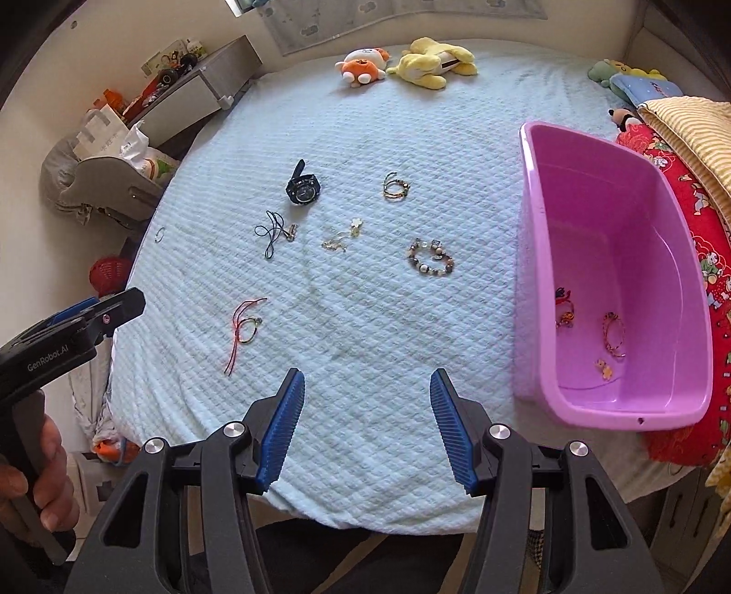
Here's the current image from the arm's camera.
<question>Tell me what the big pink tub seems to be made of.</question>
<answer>The pink tub seems to be made of plastic.</answer>
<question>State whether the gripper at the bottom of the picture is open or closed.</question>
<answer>The gripper is open.</answer>
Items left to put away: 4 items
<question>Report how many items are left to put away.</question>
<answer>There are 4 items left to put away.</answer>
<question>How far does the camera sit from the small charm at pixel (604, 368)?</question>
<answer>302 mm</answer>
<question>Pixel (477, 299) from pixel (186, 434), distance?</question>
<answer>564 mm</answer>
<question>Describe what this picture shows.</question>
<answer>A gripper reaches over a bed with a pale blue quilted cover, where a black watch and several pieces of jewellery are spread out beside a pink tub holding a few more, with plush toys at the far edge.</answer>
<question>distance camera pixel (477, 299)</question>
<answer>387 mm</answer>
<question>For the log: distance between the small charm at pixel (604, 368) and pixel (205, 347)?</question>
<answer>687 mm</answer>
